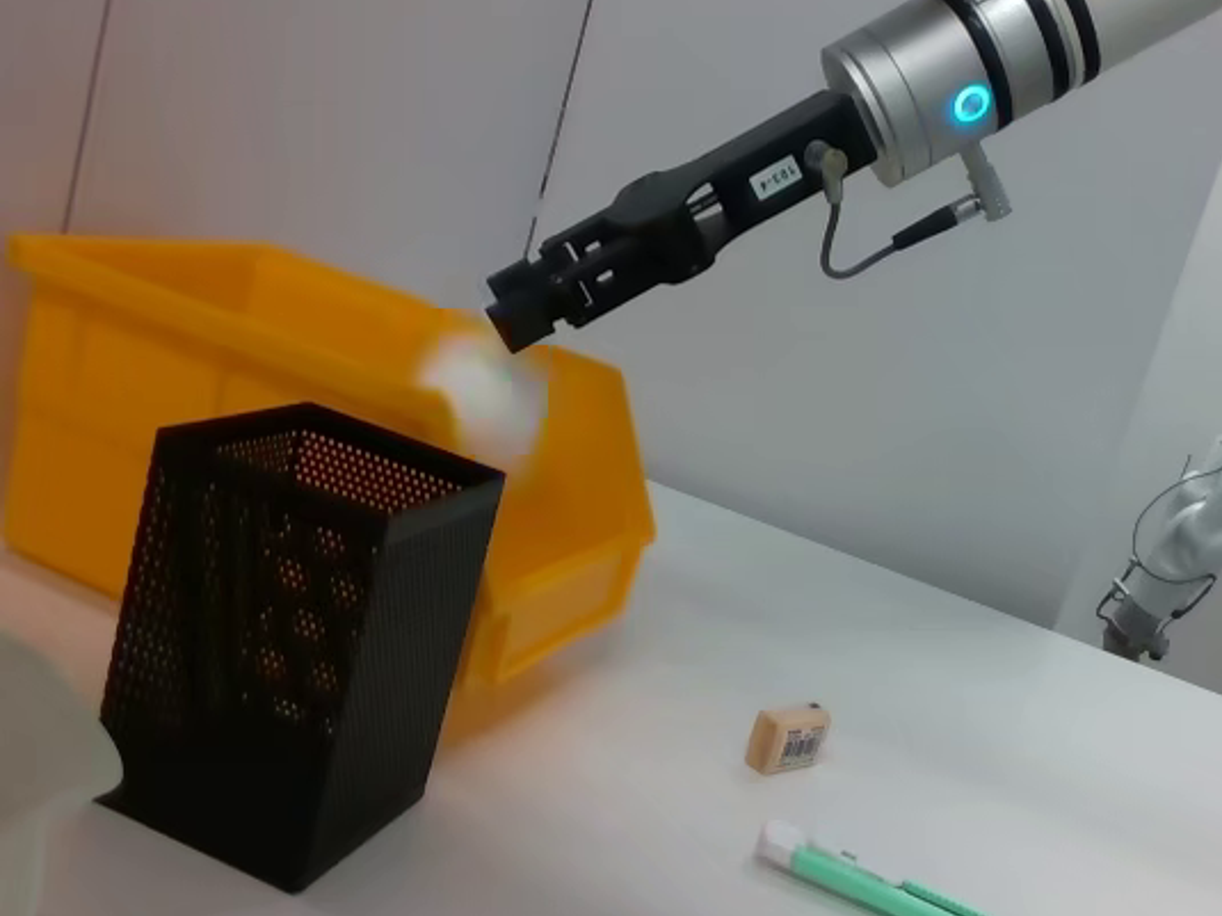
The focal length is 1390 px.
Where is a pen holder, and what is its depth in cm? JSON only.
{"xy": [277, 649], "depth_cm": 37.0}
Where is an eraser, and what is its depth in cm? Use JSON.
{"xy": [793, 734], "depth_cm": 52.7}
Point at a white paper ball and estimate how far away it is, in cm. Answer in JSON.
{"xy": [485, 384], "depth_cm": 55.0}
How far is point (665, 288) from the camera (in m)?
0.897
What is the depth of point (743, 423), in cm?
89.3
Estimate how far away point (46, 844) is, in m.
0.370
